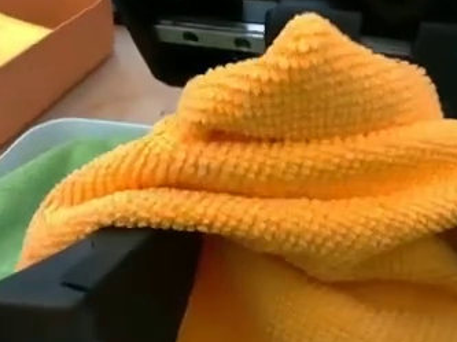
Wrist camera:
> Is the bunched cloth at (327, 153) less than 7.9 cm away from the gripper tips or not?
yes
